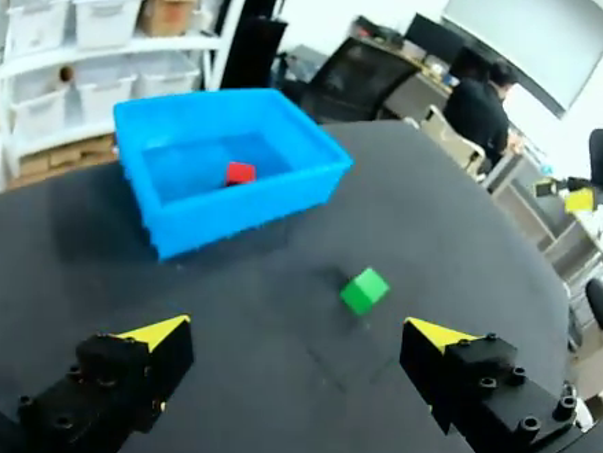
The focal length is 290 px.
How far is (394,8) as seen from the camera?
6.729 ft

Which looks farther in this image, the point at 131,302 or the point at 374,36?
the point at 374,36

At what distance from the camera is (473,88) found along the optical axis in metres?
1.444

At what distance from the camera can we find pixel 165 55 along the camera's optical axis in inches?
49.57

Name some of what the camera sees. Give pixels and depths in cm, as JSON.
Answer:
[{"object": "red cube", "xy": [241, 170], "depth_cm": 30.1}]

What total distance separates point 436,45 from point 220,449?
318.9cm

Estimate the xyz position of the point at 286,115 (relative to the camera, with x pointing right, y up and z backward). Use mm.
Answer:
(-20, 147, -367)

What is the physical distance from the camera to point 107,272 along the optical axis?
20.7 cm

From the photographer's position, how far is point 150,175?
28.7cm

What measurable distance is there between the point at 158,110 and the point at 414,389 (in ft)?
1.316

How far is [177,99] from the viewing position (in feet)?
0.944

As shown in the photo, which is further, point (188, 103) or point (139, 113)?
point (188, 103)

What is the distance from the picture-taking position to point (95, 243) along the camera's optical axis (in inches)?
8.54

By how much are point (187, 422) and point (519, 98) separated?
10.392ft

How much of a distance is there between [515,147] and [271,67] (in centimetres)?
193.2

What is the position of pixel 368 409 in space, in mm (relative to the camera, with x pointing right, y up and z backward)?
(59, -162, -214)

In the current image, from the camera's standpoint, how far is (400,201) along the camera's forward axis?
0.448 metres

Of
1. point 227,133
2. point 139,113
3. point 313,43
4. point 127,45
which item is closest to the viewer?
point 139,113
